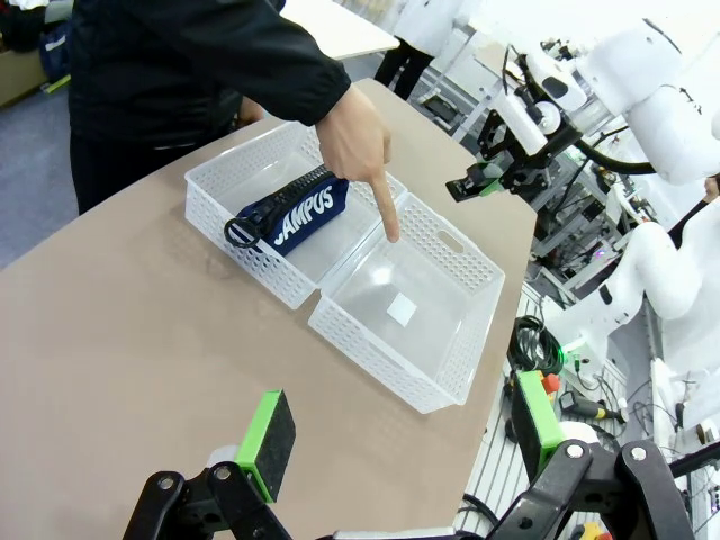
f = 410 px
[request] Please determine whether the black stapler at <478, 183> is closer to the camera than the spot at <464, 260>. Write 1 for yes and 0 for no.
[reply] 1
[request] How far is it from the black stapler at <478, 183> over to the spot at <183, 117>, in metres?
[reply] 0.471 metres.
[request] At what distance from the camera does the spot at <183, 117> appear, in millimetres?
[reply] 587 millimetres.
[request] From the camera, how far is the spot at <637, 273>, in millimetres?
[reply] 754 millimetres.
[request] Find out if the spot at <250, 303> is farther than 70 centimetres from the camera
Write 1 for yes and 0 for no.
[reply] 0
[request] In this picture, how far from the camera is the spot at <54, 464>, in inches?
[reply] 10.7 inches.
